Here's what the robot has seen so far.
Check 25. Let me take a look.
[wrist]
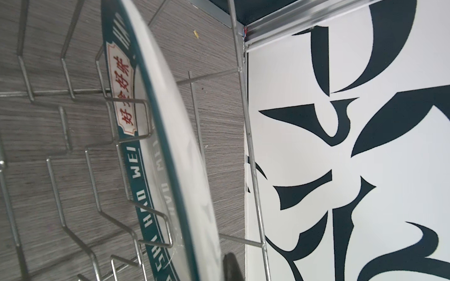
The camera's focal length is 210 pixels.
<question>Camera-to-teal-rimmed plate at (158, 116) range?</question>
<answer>Somewhere near 65 millimetres.</answer>
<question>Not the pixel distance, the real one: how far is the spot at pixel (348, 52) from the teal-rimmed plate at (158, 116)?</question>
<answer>They're about 366 millimetres apart.</answer>
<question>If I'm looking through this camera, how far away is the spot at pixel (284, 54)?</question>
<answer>About 408 millimetres.</answer>
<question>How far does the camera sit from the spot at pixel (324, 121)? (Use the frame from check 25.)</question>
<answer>Somewhere near 357 millimetres.</answer>
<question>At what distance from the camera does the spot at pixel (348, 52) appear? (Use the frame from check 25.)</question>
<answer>It's about 337 millimetres away.</answer>
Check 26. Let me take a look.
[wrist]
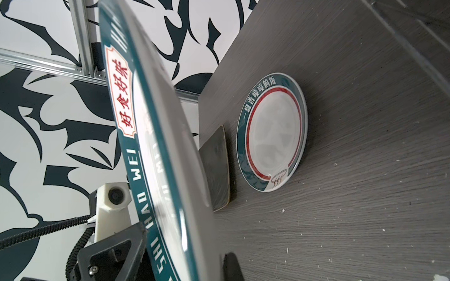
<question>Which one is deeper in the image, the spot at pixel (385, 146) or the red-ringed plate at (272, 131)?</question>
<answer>I'd go with the red-ringed plate at (272, 131).</answer>
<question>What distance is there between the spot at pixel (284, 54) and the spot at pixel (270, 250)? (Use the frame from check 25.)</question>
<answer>Somewhere around 356 millimetres.</answer>
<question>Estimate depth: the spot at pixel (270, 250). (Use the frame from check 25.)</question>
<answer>The depth is 415 millimetres.</answer>
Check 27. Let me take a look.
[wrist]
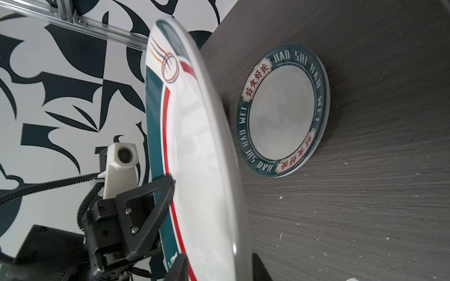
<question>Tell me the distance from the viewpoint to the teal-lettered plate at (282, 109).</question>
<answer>That's 358 millimetres.</answer>
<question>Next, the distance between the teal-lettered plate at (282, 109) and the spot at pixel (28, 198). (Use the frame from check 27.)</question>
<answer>660 millimetres</answer>
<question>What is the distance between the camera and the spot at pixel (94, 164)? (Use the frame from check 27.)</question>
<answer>Around 623 millimetres.</answer>
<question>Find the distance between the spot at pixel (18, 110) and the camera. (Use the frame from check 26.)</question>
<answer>It's 621 millimetres away.</answer>
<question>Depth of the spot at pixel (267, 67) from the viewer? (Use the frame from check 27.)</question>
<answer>That's 389 millimetres.</answer>
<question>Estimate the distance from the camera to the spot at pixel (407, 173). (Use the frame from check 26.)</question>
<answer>About 211 millimetres from the camera.</answer>
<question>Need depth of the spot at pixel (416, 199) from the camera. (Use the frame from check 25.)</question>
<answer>281 millimetres from the camera.</answer>
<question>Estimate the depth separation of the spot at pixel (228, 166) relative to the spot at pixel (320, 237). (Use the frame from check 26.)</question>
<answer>Roughly 237 millimetres.</answer>
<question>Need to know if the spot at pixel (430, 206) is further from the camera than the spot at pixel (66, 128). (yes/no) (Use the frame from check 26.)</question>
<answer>No</answer>
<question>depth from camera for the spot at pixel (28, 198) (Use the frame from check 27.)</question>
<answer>About 533 millimetres.</answer>
